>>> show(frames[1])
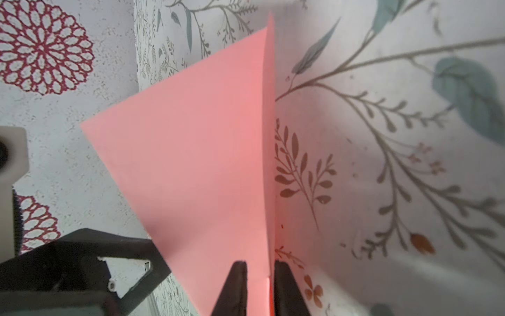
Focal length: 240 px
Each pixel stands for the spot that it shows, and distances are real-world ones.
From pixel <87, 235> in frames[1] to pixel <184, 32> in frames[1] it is 18 centimeters.
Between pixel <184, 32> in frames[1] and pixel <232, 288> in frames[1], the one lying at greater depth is pixel <184, 32> in frames[1].
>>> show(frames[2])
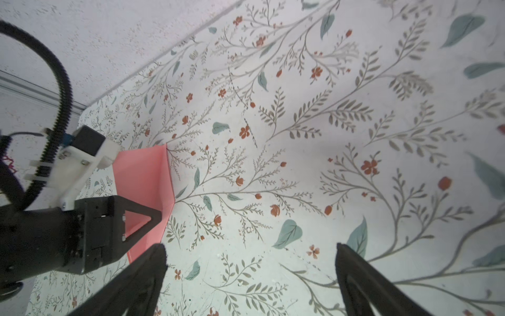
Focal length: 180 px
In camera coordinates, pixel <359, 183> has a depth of 16 centimeters.
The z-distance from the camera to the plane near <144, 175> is 28 centimeters.
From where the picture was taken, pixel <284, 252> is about 17 centimeters away.
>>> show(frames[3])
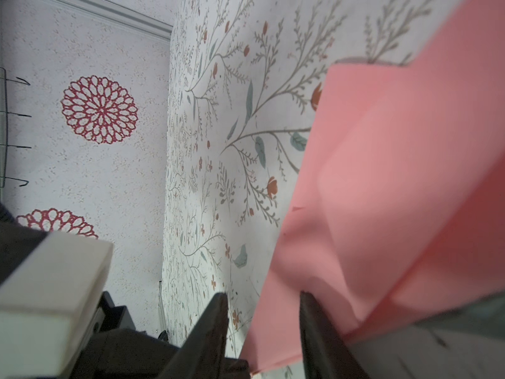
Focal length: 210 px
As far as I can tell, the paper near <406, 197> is 6 centimeters from the camera.
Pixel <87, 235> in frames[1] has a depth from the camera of 16 centimeters.
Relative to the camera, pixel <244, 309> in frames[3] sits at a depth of 16 centimeters.
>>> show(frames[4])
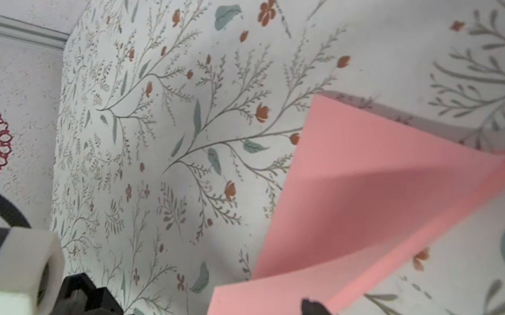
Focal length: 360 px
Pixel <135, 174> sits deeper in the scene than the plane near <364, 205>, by 19 centimeters.
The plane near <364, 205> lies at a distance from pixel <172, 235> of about 17 centimeters.
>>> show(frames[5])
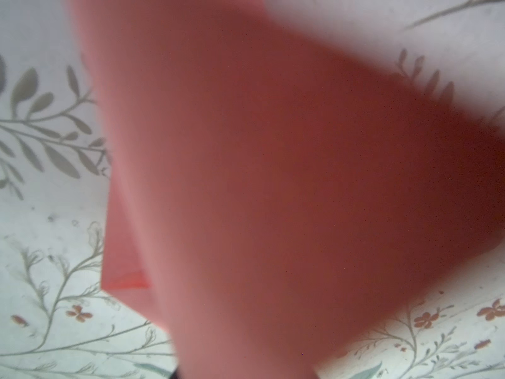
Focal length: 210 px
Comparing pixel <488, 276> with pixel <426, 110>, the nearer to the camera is pixel <426, 110>.
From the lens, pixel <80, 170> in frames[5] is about 8 centimeters away.
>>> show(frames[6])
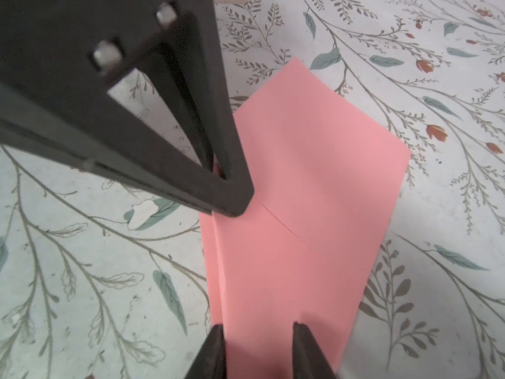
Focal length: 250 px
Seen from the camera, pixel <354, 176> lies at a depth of 14 centimeters.
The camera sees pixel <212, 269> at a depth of 12 centimeters.
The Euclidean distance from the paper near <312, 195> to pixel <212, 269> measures 6 centimeters.
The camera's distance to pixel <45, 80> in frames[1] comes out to 48 centimeters.
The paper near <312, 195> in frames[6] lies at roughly 13 centimeters from the camera.
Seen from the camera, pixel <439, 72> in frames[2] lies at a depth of 15 centimeters.
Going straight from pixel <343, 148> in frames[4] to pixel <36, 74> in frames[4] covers 78 centimeters.
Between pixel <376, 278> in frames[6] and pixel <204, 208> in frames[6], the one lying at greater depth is pixel <376, 278> in frames[6].
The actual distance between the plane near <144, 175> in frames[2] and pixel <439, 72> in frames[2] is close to 36 centimeters.
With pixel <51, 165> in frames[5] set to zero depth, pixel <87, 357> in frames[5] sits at 5 centimeters.
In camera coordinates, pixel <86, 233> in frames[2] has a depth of 17 centimeters.
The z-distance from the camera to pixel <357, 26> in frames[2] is 19 centimeters.
